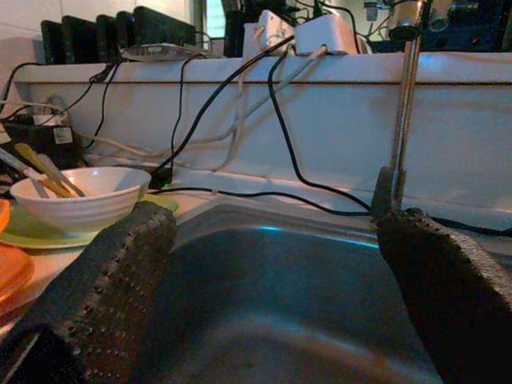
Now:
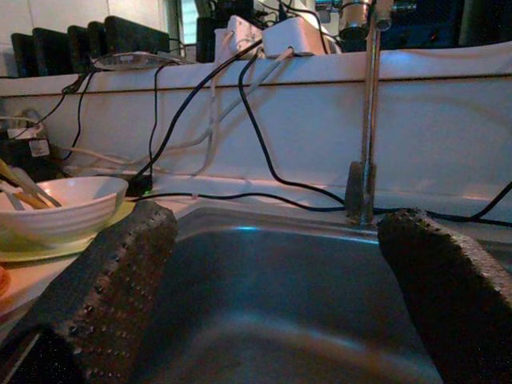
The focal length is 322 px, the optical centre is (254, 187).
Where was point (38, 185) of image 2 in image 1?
[63, 173]
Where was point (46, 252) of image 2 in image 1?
[69, 241]
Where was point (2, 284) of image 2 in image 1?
[28, 270]
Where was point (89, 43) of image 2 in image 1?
[116, 33]
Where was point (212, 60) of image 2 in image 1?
[240, 55]
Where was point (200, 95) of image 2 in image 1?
[227, 90]
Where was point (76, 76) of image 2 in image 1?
[104, 65]
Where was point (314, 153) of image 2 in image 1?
[340, 155]
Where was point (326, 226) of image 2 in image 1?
[349, 231]
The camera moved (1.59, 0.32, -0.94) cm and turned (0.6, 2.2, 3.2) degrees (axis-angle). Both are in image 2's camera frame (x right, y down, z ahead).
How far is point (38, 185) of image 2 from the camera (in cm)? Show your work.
In image 1: (63, 173)
Lens distortion: small
Corrected for the turn = (63, 173) rotated by (-0.6, -2.2, -3.2) degrees = (46, 187)
Parallax in x = 46 - 38 = 8 px, too small to triangulate
Depth ~ 46.5 cm
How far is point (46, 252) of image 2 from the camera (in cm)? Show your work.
In image 1: (69, 241)
Lens distortion: small
Corrected for the turn = (69, 241) rotated by (-0.6, -2.2, -3.2) degrees = (55, 257)
Parallax in x = 55 - 46 = 9 px, too small to triangulate
Depth ~ 37.3 cm
